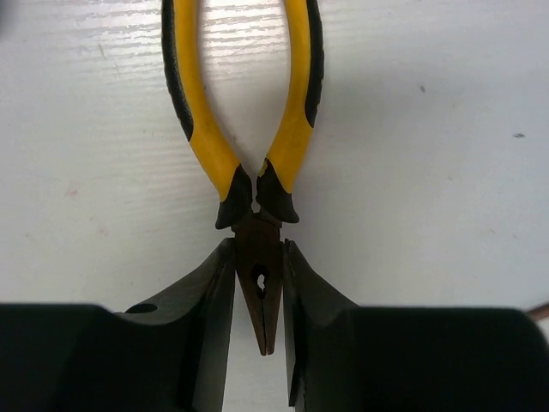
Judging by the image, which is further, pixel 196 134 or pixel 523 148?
pixel 523 148

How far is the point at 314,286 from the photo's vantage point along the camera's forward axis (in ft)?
0.304

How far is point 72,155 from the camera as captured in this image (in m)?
0.146

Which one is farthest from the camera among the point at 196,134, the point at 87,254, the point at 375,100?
the point at 87,254

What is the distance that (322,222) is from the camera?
6.41 inches

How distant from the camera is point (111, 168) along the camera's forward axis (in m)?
0.149

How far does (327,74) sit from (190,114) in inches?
2.33

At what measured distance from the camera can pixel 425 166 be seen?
6.10 inches

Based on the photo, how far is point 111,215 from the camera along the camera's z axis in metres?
0.157

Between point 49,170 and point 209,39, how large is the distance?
0.298 ft

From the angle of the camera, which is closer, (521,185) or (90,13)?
(90,13)

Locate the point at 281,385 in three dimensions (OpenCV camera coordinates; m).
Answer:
(0.004, 0.105, 0.201)

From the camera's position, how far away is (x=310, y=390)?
6.8cm

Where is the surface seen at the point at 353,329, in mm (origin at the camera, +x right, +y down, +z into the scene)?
(8, 13, 36)

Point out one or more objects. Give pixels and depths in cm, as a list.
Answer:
- white desk (412, 172): 15.6 cm
- yellow-handled pliers (274, 190): 12.7 cm

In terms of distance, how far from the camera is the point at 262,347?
15.0 centimetres

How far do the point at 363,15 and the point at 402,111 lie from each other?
4.2 cm

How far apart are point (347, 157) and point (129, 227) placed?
107 mm
